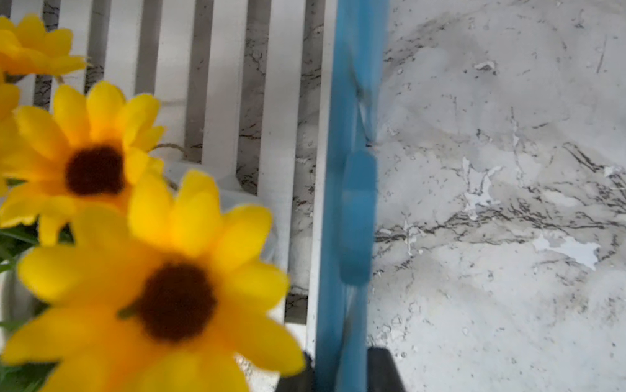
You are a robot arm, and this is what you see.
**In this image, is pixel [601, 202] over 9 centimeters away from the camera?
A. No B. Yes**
B

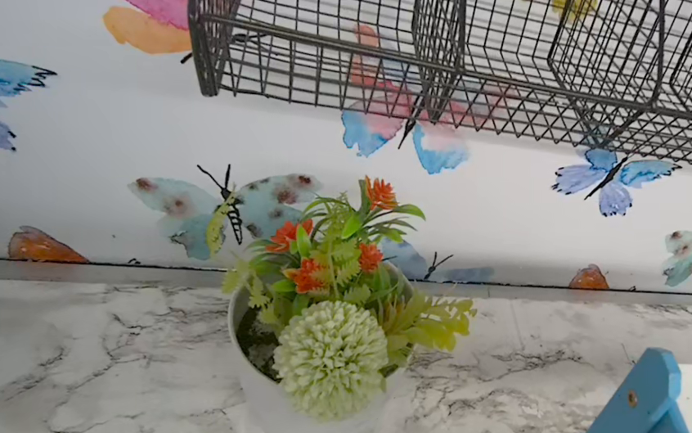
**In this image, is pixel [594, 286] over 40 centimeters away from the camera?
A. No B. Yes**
B

